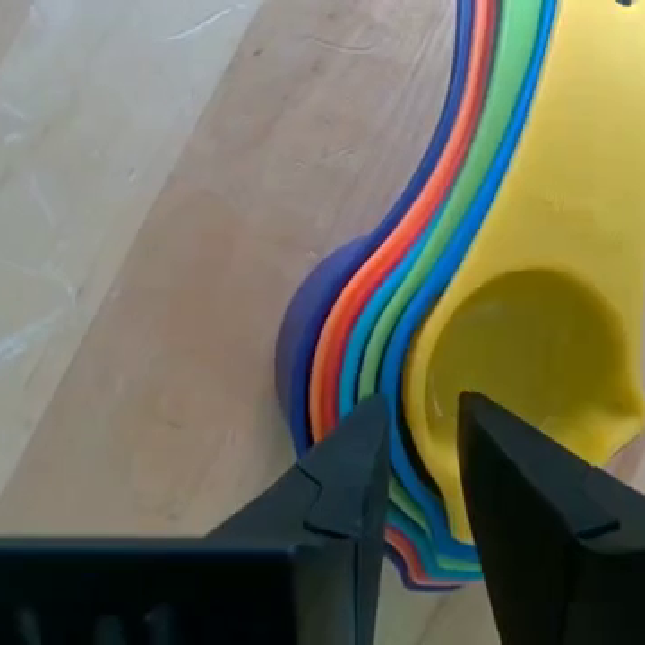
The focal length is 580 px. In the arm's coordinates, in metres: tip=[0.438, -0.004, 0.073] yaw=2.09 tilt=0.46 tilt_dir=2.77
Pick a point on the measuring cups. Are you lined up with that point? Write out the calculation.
Measuring cups: at (513, 269)
Going straight down, the gripper lands at: (418, 426)
Error right in the image ≈ 0.020 m
Error up in the image ≈ 0.030 m
Image right, in the arm's axes = (cos(yaw), sin(yaw)) = (cos(2.09), sin(2.09)) = (-0.496, 0.868)
Image up, in the arm's axes = (-sin(yaw), cos(yaw)) = (-0.868, -0.496)
Move = error right · image right + error up · image up = 0.020 · (-0.496, 0.868) + 0.030 · (-0.868, -0.496) = (-0.036, 0.002) m
Goal = tip + move = (0.438, -0.004) + (-0.036, 0.002) = (0.402, -0.002) m
Length of the move = √((-0.036)² + 0.002²) = 0.036 m
Lined up (within 0.02 m)? 0.036 ≥ 0.02, so no
